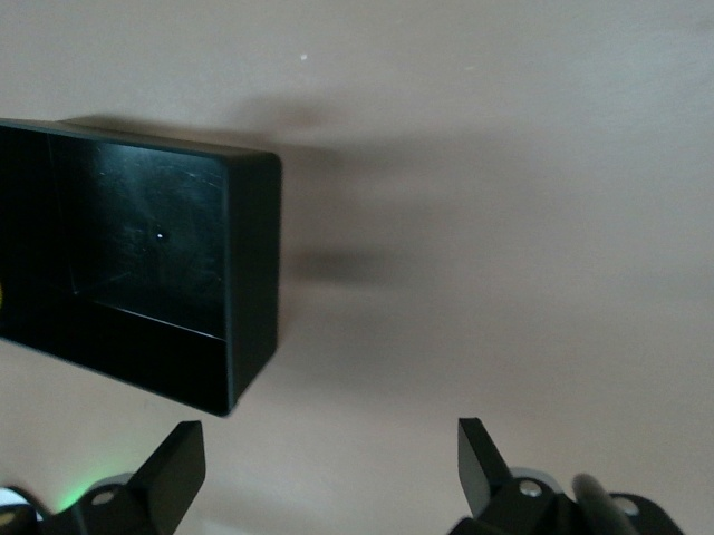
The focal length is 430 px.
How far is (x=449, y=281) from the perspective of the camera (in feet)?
1.314

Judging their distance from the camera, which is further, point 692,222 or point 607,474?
point 607,474

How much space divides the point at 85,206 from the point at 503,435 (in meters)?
0.515

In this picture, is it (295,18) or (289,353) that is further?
(289,353)

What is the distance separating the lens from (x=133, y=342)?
0.462 meters

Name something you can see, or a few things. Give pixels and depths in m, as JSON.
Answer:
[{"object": "box", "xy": [146, 256], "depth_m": 0.480}]

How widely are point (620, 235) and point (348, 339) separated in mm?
268

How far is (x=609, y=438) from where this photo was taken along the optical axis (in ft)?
1.297

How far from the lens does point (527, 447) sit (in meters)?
0.427

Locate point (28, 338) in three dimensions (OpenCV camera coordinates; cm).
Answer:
(-34.7, 7.2, 44.8)

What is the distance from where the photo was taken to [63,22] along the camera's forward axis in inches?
17.58

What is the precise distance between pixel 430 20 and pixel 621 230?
22.4cm

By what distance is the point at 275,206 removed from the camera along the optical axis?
16.15 inches

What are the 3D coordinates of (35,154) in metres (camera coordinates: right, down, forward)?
(-0.348, -0.123, 0.458)

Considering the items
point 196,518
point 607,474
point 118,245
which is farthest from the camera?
point 196,518

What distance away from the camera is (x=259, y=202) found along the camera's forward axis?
0.373 meters

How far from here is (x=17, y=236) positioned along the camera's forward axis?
1.488ft

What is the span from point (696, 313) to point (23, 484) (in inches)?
40.32
